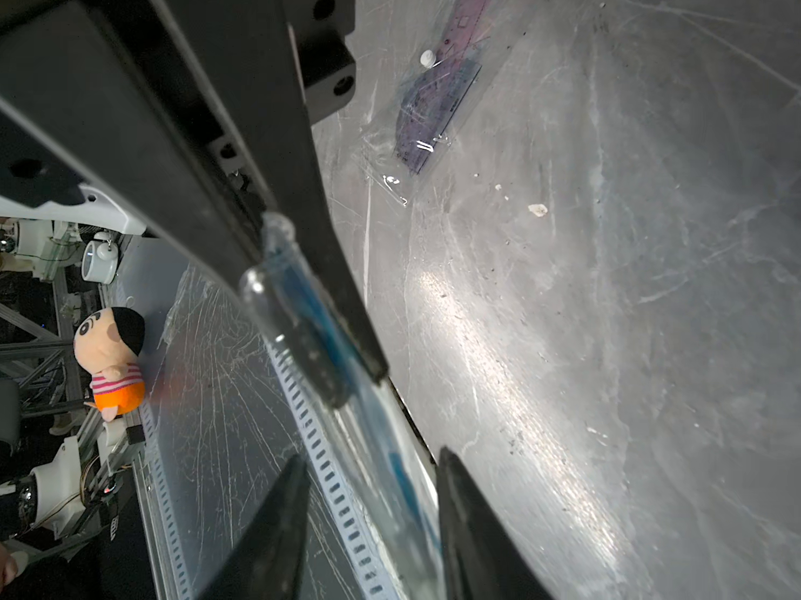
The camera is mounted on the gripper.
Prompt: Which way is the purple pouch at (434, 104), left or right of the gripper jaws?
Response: right

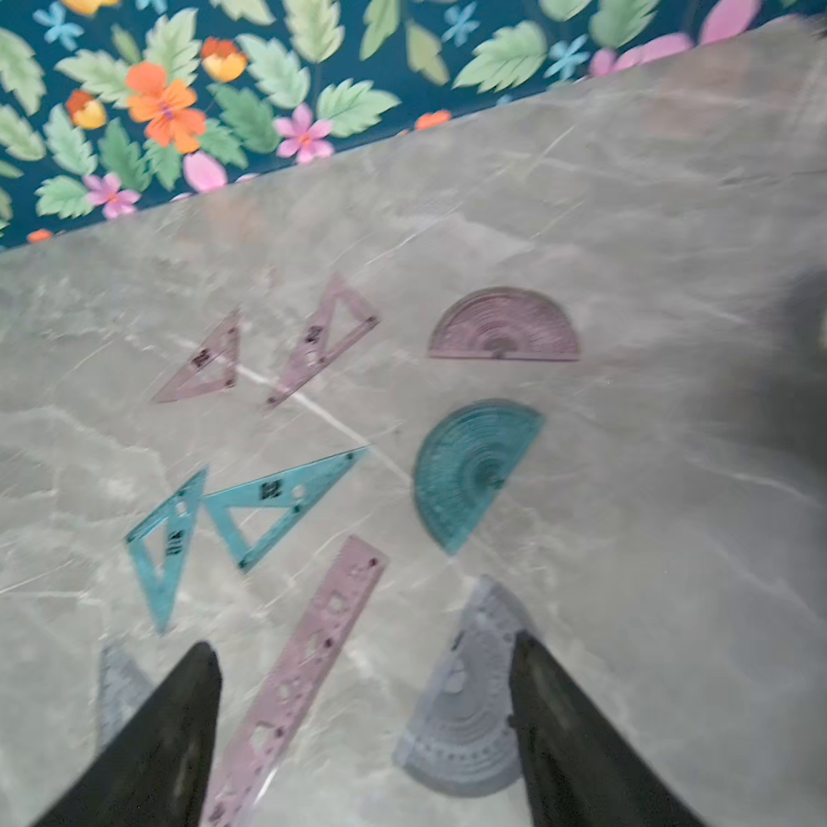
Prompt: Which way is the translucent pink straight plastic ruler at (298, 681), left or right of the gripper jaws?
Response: left

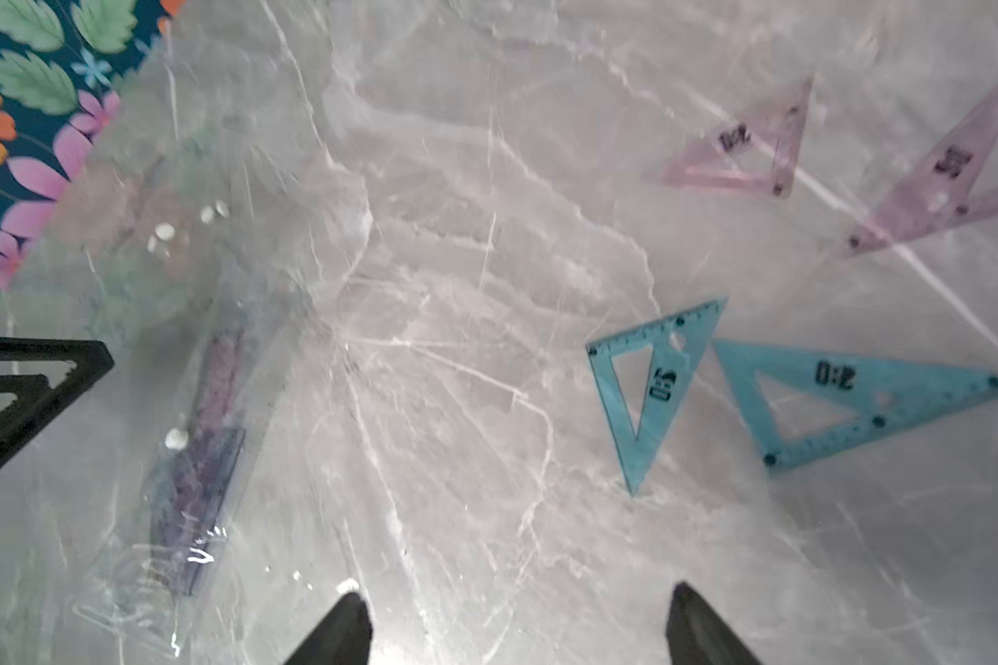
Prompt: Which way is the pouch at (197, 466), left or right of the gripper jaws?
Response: left

